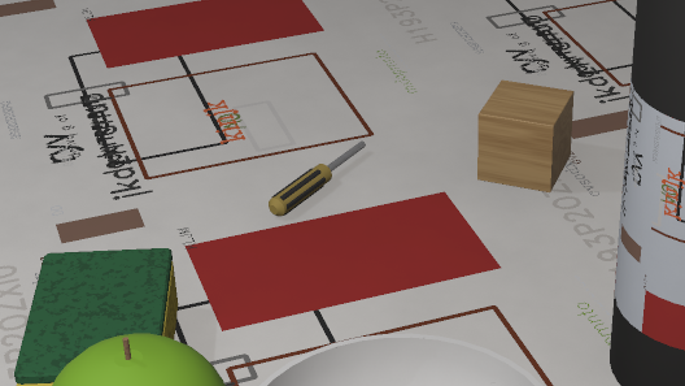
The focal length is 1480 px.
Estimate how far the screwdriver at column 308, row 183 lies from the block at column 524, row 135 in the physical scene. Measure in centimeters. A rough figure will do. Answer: About 13 centimetres
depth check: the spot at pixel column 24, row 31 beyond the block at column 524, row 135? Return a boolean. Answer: True
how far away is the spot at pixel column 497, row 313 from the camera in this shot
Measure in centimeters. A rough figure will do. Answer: About 76 centimetres
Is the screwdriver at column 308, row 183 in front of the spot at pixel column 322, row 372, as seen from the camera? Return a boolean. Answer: False
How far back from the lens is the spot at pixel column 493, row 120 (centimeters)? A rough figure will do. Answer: About 85 centimetres
